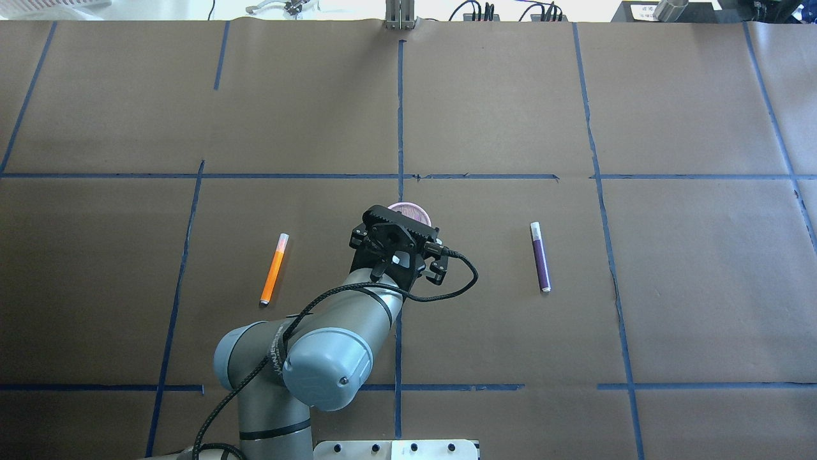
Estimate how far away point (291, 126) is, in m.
0.94
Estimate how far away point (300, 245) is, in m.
0.85
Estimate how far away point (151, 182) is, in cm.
89.0
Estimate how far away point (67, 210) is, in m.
0.86
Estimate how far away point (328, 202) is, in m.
0.88
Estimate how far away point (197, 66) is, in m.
0.99
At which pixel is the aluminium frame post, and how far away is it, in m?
(399, 14), 0.993 m
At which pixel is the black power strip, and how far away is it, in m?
(476, 15), 1.128 m
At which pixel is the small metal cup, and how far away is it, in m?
(669, 11), 1.075 m
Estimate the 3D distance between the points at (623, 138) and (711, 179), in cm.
18.6
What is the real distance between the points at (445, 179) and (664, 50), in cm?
61.0
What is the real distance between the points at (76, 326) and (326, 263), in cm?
44.8
